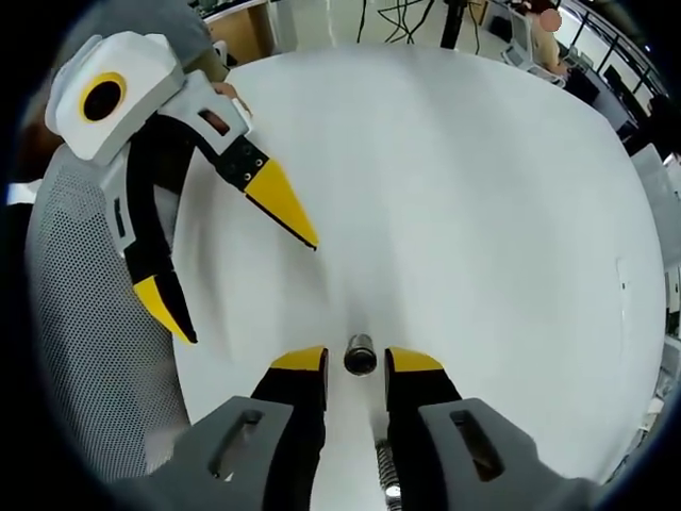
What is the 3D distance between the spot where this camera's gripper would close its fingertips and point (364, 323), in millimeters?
32

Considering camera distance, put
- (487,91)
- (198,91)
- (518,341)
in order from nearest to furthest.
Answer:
(198,91) < (518,341) < (487,91)

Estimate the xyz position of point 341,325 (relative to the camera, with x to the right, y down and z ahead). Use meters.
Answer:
(-0.006, 0.053, 0.155)

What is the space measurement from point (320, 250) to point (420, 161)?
123 mm

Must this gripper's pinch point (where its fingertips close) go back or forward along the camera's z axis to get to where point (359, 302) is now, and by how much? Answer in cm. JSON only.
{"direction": "forward", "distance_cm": 3.3}

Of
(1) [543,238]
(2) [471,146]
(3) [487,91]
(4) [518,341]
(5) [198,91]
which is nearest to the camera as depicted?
(5) [198,91]

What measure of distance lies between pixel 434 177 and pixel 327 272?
126 millimetres

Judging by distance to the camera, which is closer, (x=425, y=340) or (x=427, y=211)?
(x=425, y=340)

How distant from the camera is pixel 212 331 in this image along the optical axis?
0.155 meters

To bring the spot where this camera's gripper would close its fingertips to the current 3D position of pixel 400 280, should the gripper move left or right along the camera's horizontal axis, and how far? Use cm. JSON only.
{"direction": "right", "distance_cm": 3.4}

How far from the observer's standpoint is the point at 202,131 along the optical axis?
9.1 centimetres

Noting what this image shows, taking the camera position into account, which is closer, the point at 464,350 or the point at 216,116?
the point at 216,116

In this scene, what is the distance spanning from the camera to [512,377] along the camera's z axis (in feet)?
0.436

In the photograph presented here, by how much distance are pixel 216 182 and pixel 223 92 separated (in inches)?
4.75

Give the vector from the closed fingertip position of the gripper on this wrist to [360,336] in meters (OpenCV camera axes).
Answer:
(0.003, -0.005, 0.016)

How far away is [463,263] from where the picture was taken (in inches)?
6.45

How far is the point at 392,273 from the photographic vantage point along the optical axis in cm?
16.4

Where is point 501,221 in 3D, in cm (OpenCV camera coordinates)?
(14.0, -2.6, 17.2)

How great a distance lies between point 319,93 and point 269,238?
19.4cm

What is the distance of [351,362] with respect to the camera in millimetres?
103

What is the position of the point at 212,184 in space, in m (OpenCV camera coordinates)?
(-0.141, -0.068, 0.195)

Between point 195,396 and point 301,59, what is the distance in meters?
0.468

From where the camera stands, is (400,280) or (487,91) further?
(487,91)

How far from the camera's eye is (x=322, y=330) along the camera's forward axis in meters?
0.154

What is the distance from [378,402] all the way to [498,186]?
0.726 ft

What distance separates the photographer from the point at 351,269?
0.166 metres

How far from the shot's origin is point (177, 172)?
192 millimetres
